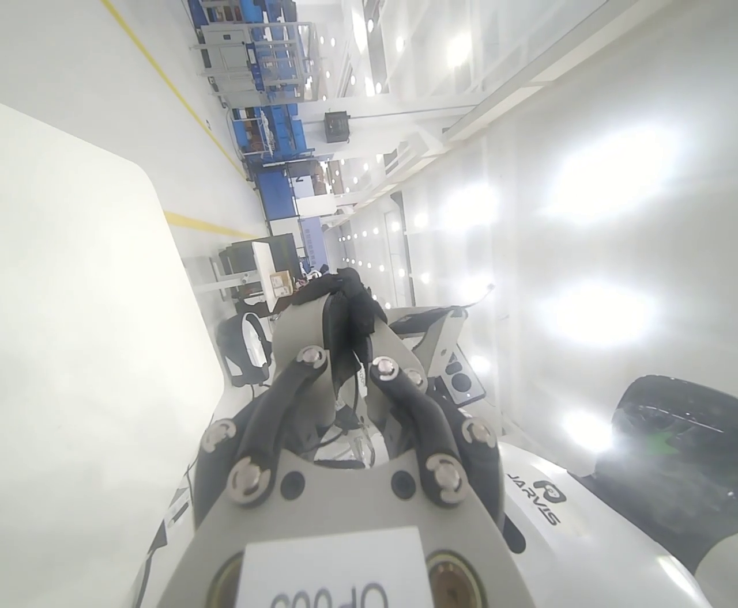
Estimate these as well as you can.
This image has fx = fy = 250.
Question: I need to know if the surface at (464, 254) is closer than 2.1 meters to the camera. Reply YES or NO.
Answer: NO

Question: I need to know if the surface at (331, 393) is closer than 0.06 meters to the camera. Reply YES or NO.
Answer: NO

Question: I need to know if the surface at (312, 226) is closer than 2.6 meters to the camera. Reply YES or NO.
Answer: NO

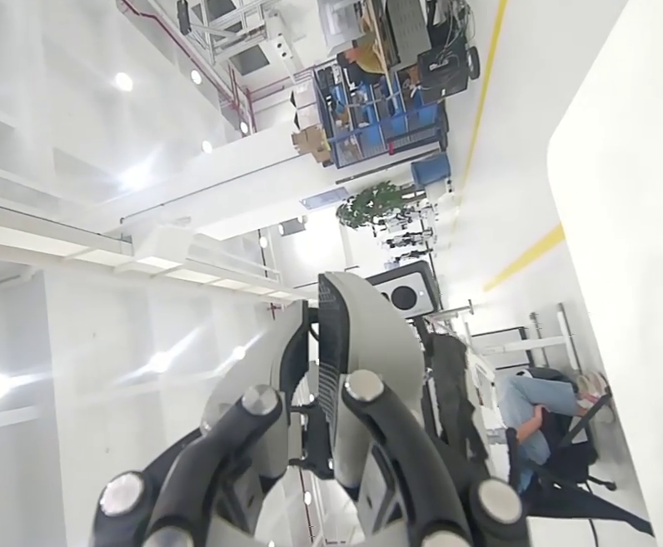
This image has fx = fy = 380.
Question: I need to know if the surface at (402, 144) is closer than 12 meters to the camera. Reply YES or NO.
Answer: YES

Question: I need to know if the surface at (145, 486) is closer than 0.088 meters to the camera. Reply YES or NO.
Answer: YES

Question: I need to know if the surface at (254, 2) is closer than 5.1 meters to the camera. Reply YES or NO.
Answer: YES

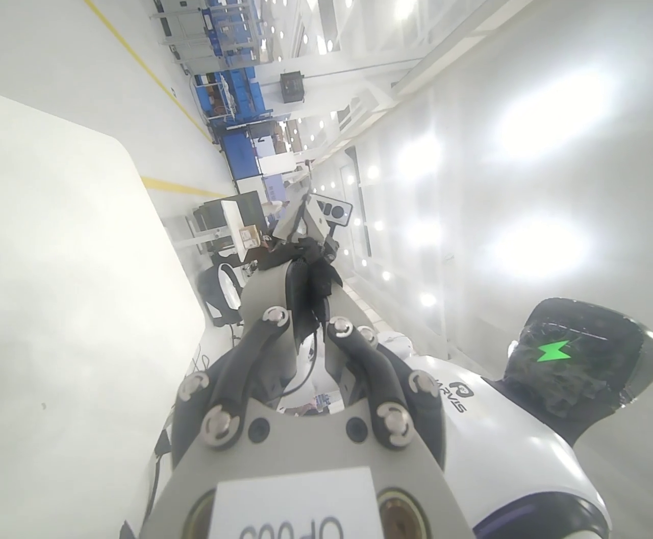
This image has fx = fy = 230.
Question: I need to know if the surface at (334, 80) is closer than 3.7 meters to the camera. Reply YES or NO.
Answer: NO

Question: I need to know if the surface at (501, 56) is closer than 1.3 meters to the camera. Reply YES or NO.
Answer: NO

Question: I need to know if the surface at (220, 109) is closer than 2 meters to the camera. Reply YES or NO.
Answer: NO

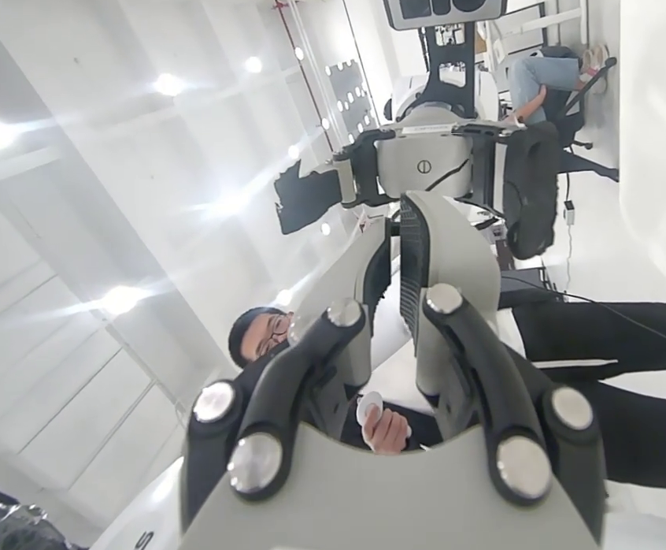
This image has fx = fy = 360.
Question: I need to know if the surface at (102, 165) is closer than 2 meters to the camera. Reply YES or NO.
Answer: NO

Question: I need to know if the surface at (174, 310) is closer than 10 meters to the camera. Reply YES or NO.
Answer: YES

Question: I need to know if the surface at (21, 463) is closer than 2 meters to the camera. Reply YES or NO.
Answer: NO

